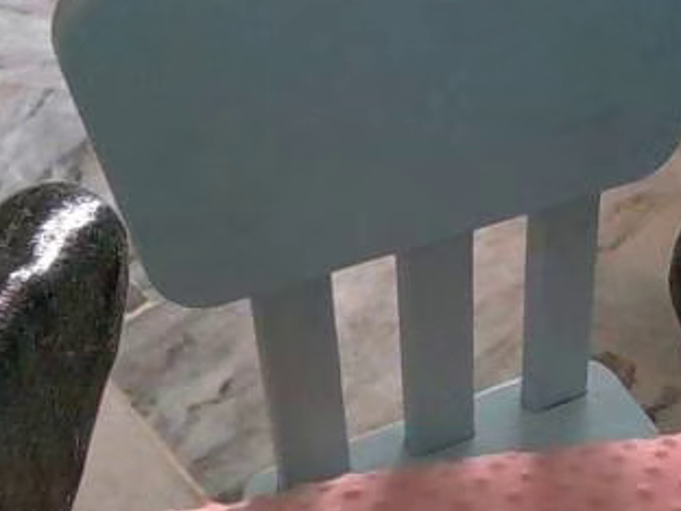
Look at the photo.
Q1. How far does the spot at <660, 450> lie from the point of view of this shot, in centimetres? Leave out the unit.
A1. 52.4

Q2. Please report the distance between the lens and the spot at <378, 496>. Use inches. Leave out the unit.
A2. 19.6

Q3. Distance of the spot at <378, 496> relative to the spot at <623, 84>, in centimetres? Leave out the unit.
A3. 27.2

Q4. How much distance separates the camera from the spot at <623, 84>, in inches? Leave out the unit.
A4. 19.9

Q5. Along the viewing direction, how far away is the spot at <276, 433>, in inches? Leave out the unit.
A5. 21.5

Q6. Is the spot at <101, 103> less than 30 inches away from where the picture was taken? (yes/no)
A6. Yes

